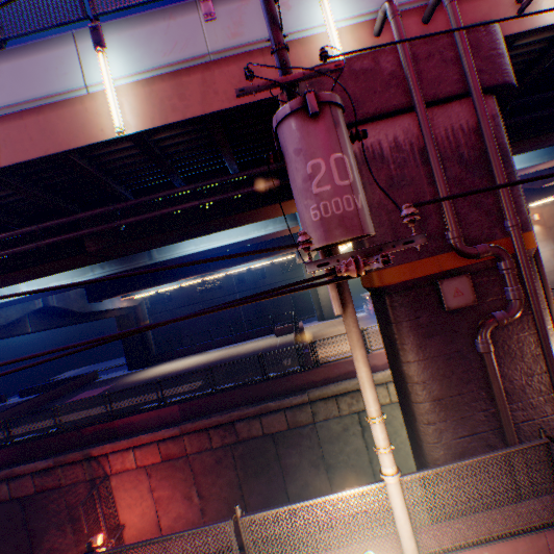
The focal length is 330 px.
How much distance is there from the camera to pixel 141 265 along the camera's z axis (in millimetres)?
16392

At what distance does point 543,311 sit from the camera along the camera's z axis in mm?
6289

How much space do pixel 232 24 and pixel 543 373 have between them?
9.62m

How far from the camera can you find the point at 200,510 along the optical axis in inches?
615

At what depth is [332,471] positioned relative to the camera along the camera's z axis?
15.3 m

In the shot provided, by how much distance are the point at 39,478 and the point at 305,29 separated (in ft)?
67.9

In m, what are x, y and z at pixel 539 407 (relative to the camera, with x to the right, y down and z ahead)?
(5.02, 2.49, 6.23)

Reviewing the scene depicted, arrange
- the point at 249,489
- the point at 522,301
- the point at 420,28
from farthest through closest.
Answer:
the point at 249,489 → the point at 420,28 → the point at 522,301

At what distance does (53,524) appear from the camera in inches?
627

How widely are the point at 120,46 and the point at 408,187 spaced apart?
6.97 m

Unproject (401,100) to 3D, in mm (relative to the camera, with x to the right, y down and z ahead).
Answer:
(2411, -3404, 6296)

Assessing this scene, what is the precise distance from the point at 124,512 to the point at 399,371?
15.9m

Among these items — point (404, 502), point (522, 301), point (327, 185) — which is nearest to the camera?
point (327, 185)

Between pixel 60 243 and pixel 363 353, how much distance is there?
10586mm

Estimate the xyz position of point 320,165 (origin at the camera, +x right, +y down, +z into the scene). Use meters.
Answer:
(0.47, -1.20, 3.53)

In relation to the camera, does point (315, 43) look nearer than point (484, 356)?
No

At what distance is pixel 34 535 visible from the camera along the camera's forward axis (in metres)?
16.0

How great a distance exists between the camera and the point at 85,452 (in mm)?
15693

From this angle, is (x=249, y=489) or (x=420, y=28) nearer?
(x=420, y=28)

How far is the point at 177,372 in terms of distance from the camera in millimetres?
29294

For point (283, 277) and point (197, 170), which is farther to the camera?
point (283, 277)

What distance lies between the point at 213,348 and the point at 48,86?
3291 cm

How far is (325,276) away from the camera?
2668mm
